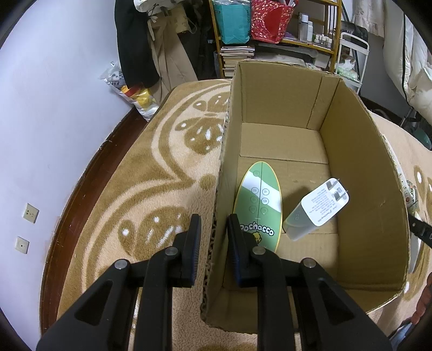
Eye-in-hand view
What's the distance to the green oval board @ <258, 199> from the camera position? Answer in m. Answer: 0.183 metres.
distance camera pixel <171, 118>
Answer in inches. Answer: 13.2 inches.
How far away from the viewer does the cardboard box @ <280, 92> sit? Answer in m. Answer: 0.191 metres.
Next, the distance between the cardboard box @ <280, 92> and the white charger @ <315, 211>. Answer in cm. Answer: 16.0 centimetres.
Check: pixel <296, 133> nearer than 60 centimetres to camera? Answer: Yep.
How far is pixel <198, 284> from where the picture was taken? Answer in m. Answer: 0.157 metres.
